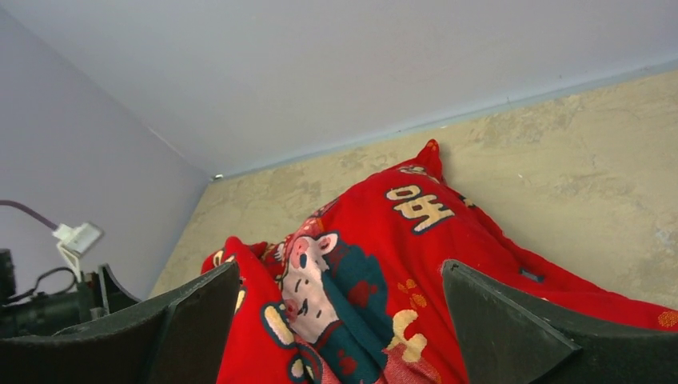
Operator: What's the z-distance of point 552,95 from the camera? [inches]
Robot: The depth is 21.6 inches.
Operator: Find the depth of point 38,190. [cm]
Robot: The camera is 70.5 centimetres from point 38,190.
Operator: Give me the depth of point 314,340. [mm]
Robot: About 294 millimetres from the camera.
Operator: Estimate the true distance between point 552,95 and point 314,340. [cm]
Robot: About 52.2 centimetres.
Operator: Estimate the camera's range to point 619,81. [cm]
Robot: 50.2 centimetres from the camera.
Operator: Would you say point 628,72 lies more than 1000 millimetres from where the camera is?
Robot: No
